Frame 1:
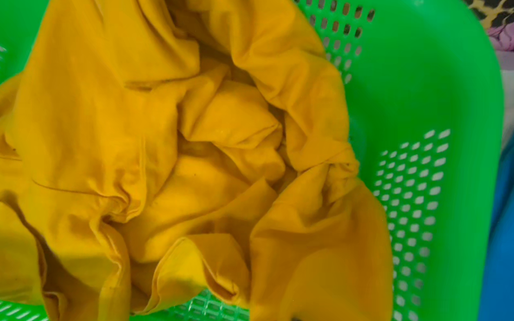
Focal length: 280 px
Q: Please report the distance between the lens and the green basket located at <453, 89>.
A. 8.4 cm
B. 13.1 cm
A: B
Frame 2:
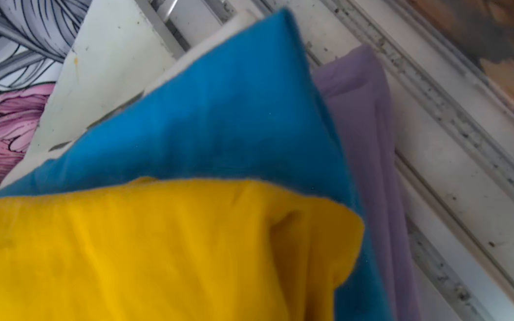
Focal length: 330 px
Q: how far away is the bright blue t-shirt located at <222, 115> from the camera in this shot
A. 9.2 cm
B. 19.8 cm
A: A
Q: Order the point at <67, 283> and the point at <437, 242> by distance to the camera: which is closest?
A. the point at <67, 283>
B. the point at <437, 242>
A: A
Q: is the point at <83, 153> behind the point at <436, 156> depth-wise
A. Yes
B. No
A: B
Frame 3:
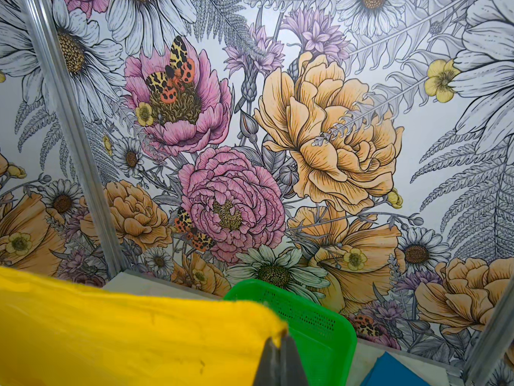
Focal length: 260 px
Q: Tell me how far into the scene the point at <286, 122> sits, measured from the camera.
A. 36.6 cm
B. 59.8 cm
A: B
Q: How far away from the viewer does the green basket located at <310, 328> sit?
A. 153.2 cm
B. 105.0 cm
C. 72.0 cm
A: C
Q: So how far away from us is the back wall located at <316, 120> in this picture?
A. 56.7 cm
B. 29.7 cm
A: A
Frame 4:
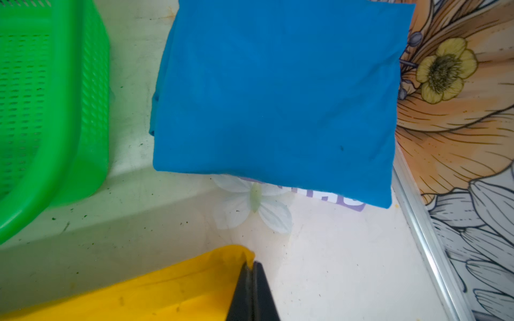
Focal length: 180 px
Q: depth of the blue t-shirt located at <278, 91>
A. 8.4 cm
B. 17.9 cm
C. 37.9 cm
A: B
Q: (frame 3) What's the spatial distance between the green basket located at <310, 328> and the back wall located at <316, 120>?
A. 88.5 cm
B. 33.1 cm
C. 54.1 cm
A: C
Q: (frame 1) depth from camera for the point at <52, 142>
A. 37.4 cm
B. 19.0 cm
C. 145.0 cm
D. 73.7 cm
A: B
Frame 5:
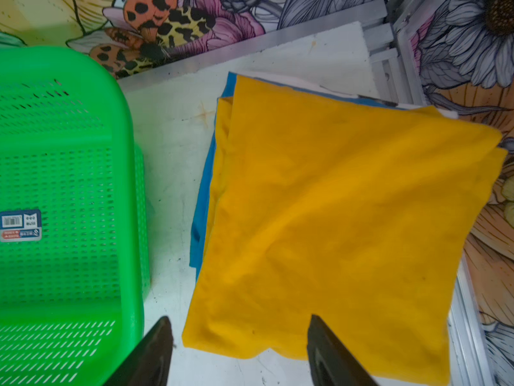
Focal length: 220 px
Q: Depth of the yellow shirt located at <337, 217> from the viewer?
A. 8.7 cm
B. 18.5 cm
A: B
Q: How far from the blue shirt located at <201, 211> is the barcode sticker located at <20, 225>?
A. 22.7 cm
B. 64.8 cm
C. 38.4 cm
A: A
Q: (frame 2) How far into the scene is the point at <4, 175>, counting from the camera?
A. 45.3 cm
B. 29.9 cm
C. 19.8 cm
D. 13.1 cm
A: B
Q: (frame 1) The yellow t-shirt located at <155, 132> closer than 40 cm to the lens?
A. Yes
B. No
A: A
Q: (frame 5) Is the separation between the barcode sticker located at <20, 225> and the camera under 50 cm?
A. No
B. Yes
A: B
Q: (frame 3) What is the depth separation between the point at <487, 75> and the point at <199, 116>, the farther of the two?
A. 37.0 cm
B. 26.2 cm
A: B
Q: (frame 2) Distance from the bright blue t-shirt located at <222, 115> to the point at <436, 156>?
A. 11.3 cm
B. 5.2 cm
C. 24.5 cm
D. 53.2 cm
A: A
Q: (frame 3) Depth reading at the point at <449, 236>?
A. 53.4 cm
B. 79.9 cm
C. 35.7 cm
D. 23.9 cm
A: A
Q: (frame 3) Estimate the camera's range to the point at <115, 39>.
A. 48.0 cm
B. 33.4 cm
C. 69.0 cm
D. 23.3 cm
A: C
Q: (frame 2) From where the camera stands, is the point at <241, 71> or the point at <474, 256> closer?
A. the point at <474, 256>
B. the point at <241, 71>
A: B
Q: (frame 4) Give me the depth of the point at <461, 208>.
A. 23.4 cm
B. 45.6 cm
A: A
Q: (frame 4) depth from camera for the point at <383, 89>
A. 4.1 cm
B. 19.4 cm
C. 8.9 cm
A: B
